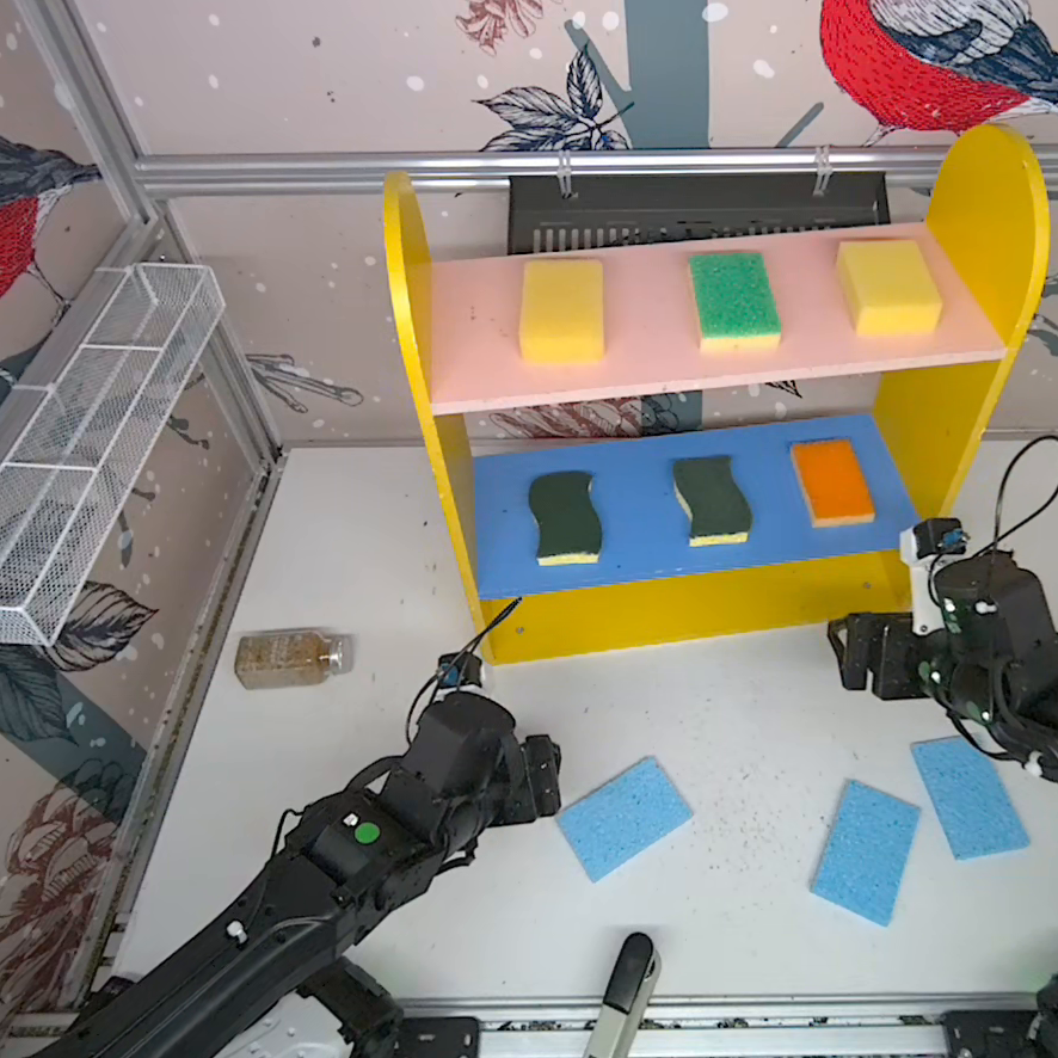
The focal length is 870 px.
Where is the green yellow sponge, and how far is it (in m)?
(736, 313), 0.739 m
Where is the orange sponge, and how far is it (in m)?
(836, 492), 0.967 m
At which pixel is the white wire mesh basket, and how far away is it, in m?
(11, 572), 0.708 m
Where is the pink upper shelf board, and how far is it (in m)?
(649, 323), 0.758 m
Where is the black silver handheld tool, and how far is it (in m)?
(629, 989), 0.745 m
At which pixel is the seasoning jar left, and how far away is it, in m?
(280, 658), 0.961 m
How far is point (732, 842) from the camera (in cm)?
87.7
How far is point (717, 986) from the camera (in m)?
0.791
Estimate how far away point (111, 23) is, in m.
0.849
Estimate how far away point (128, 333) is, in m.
0.905
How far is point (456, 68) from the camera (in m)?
0.893
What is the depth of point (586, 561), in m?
0.913
